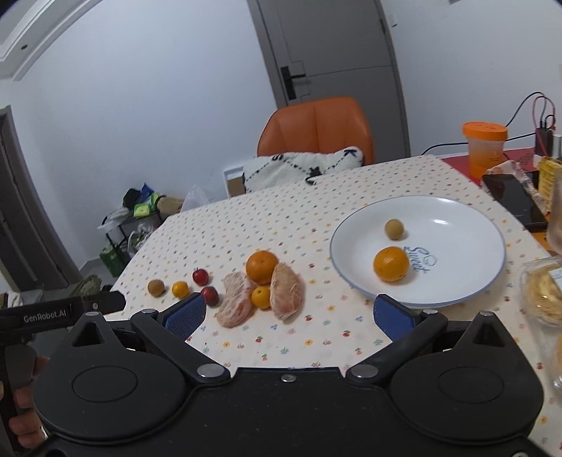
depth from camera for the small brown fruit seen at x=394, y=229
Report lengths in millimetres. 324 mm
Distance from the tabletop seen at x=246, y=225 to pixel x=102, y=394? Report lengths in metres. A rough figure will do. 0.47 m
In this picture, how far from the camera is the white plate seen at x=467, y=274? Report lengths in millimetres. 239 mm
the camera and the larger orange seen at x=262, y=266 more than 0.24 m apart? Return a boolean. true
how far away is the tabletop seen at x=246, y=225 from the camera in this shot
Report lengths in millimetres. 499 mm
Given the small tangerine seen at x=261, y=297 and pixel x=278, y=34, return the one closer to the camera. the small tangerine seen at x=261, y=297
